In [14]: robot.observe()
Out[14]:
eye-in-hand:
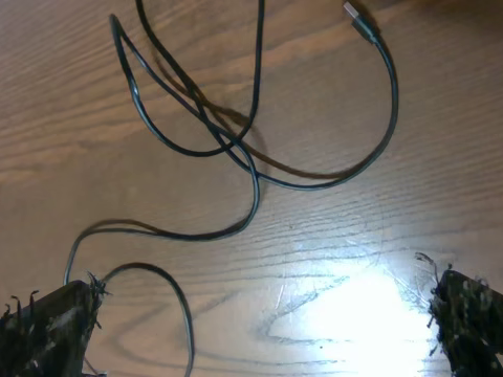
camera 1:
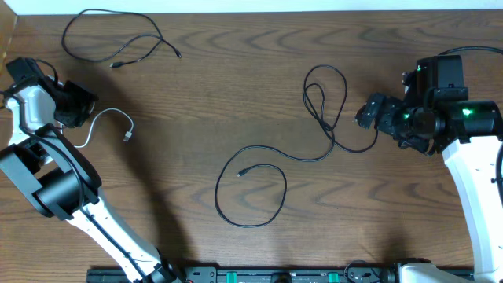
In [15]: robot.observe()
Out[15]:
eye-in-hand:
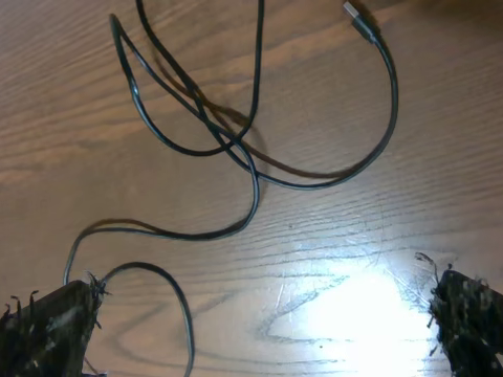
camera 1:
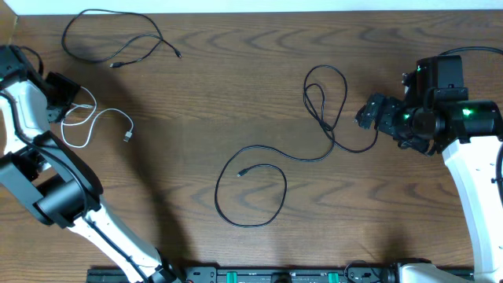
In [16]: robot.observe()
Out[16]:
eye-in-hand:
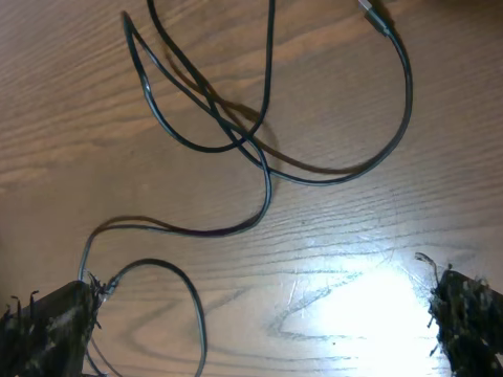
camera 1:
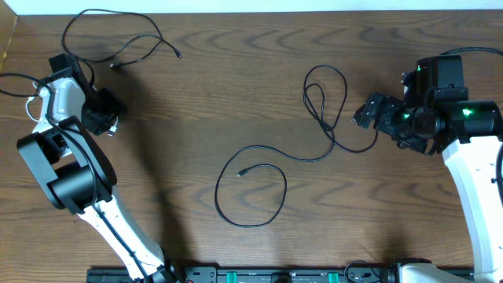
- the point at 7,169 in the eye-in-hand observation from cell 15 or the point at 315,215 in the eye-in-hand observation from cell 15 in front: the point at 315,215 in the eye-in-hand observation from cell 15
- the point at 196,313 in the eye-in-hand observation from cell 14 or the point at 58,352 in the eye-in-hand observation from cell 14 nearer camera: the point at 58,352 in the eye-in-hand observation from cell 14
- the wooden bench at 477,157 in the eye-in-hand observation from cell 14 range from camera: 24 cm
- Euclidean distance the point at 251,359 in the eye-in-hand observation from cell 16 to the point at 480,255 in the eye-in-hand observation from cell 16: 23 cm
